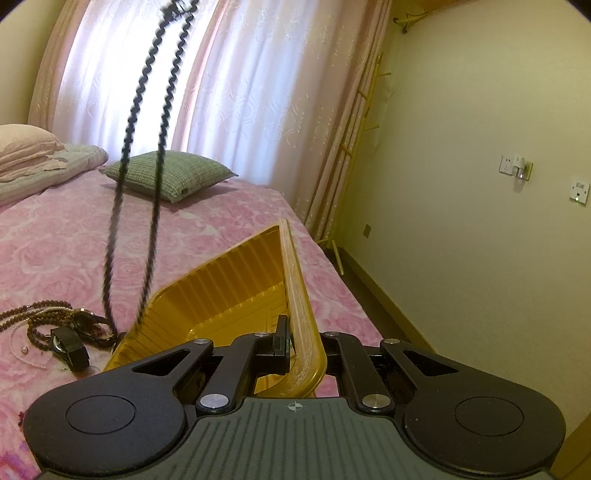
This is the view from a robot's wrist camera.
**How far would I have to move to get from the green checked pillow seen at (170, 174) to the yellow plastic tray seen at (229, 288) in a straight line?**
689 millimetres

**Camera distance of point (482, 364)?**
940 millimetres

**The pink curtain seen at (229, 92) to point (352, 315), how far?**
1754 millimetres

